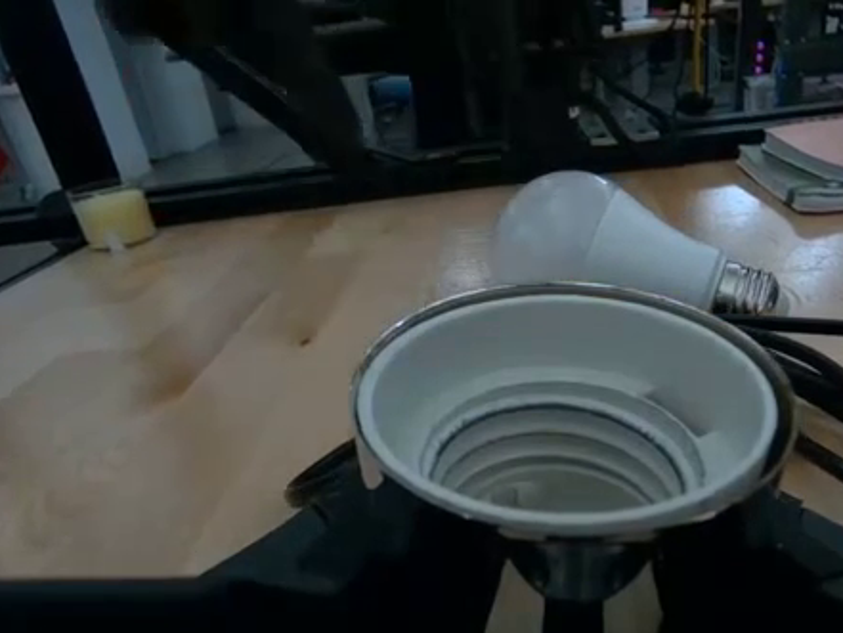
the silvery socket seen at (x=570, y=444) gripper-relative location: Right 0.7 cm, up 0.1 cm, forward 0.1 cm
